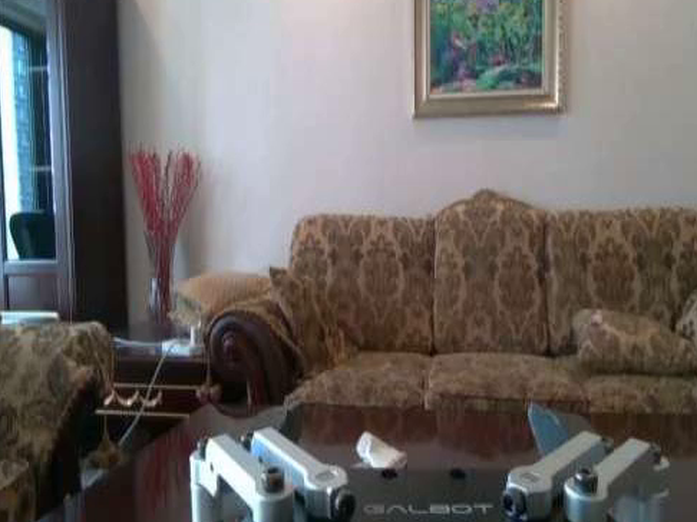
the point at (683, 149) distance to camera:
87in
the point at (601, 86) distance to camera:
91in
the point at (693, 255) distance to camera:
76in
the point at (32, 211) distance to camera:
104in
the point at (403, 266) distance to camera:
89in
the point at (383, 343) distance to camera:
87in
